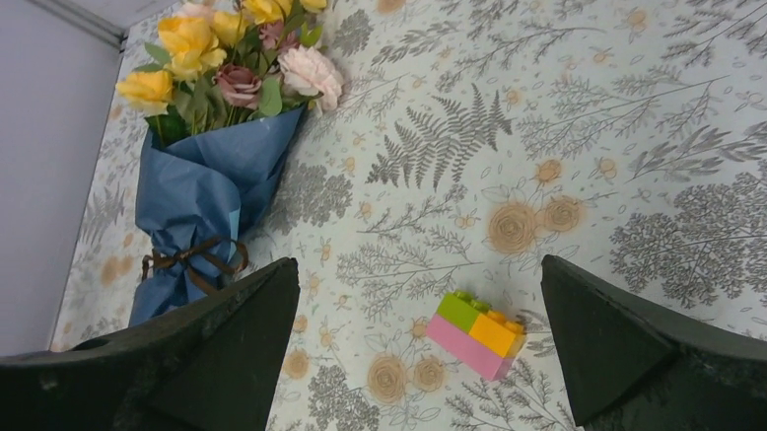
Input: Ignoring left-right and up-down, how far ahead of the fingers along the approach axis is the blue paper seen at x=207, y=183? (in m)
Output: 0.213
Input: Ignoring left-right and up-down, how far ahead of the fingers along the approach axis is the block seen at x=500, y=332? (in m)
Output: 0.050
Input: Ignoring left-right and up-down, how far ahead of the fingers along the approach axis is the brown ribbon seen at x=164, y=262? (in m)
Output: 0.176
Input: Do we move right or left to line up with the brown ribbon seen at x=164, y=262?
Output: left
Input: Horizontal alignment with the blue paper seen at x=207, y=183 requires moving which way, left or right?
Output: left
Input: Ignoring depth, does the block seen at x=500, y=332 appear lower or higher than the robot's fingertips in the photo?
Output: lower
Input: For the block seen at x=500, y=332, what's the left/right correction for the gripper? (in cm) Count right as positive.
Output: 5.7
